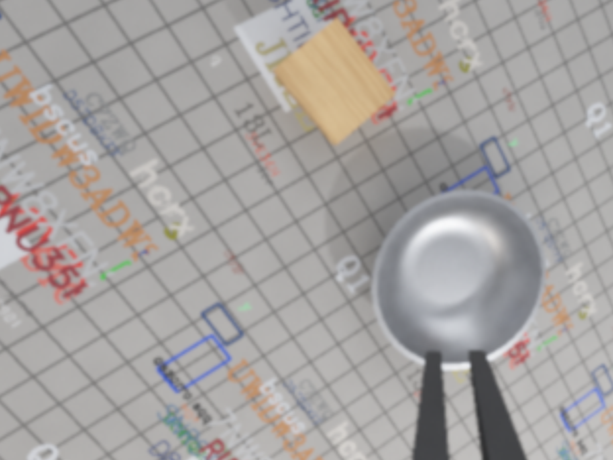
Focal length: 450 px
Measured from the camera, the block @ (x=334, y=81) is 22.8 cm away.
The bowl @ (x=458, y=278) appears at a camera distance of 27.0 cm.
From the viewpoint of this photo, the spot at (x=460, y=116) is 25.7 cm away.
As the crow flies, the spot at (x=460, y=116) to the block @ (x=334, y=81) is 8.3 cm.
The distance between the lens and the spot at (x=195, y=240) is 26.9 cm.
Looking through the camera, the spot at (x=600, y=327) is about 28.1 cm away.
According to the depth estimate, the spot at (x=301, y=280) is 27.4 cm from the camera.
